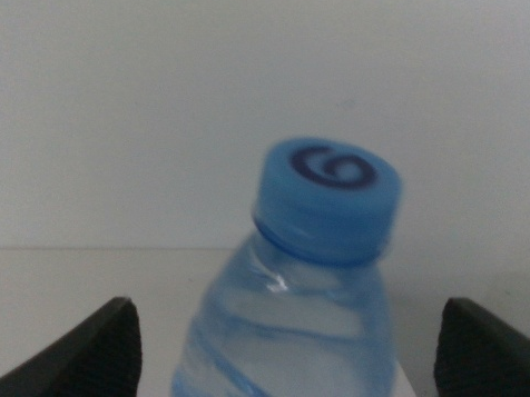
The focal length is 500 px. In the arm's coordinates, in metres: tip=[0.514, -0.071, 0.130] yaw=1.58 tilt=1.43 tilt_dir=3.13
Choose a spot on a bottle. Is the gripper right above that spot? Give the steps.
Bottle: at (323, 202)
Going straight down, the gripper lands: below the image
Error right in the image ≈ 0.046 m
Error up in the image ≈ 0.210 m
Image right, in the arm's axes = (cos(yaw), sin(yaw)) = (cos(1.58), sin(1.58)) = (-0.009, 1.000)
Image up, in the arm's axes = (-sin(yaw), cos(yaw)) = (-1.000, -0.009)
Move = error right × image right + error up × image up = 0.046 × (-0.009, 1.000) + 0.210 × (-1.000, -0.009) = (-0.210, 0.044) m
Goal = tip + move = (0.514, -0.071) + (-0.210, 0.044) = (0.304, -0.027) m
Length of the move = √((-0.210)² + 0.044²) = 0.215 m
Lined up (within 0.02 m)? 0.215 ≥ 0.02, so no
